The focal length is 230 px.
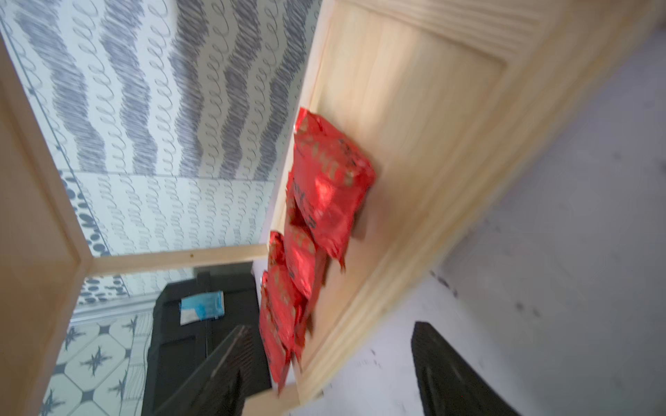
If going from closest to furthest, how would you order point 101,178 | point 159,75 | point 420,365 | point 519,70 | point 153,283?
point 519,70
point 420,365
point 159,75
point 101,178
point 153,283

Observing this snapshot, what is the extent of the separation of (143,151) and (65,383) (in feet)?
1.63

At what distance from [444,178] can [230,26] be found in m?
0.28

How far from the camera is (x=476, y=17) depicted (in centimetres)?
7.9

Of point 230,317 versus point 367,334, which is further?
point 230,317

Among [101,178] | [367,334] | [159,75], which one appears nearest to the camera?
[367,334]

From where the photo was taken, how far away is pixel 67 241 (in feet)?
0.67

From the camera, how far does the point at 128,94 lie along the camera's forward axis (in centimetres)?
26.9

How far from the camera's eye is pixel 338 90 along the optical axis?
0.16 m

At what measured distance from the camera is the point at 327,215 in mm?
122

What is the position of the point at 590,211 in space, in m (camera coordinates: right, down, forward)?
(0.080, 0.002, 0.071)

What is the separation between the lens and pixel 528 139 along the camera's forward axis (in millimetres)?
66

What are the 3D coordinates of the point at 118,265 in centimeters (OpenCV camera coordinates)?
(-22.5, 6.2, 24.7)

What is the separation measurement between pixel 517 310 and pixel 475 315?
1.7 cm

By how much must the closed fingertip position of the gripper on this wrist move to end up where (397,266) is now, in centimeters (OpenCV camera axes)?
(3.2, -2.2, 1.6)

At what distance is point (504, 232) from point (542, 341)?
3.6 centimetres

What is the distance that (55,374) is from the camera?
0.46m

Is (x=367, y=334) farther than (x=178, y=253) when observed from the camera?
No

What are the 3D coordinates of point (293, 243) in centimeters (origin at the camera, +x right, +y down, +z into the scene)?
(-2.4, 2.5, 15.7)

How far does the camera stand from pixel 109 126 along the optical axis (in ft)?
0.94

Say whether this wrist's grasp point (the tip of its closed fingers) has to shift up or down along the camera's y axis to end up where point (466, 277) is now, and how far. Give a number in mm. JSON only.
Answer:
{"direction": "up", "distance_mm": 20}

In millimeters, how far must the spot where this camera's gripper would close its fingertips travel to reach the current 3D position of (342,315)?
63

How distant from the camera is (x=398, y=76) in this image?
4.45 inches

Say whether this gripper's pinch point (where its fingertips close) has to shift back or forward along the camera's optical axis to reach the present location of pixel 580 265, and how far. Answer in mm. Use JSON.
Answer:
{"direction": "back", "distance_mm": 22}

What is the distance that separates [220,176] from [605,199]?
0.42m

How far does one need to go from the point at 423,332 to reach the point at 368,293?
0.05m

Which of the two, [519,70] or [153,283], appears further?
[153,283]
